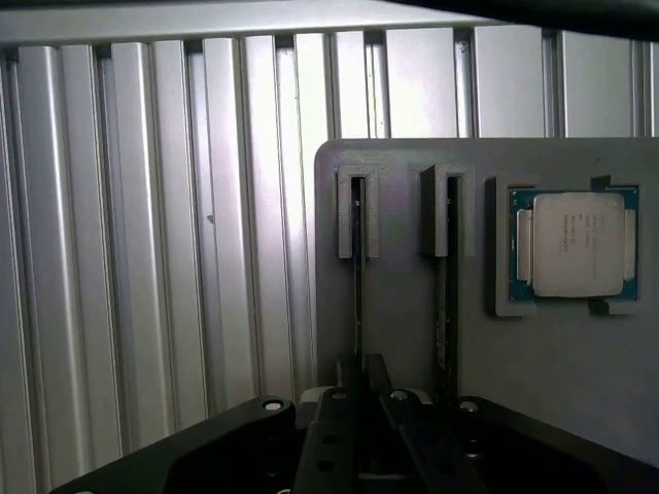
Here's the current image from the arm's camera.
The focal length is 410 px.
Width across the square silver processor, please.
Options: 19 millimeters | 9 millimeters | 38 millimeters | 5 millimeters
38 millimeters
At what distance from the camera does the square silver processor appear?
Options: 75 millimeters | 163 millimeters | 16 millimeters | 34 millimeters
163 millimeters
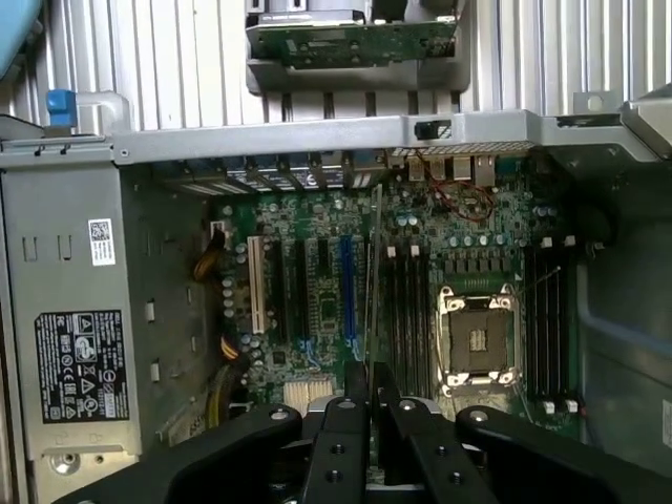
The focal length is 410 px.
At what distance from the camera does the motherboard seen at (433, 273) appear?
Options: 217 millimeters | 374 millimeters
374 millimeters
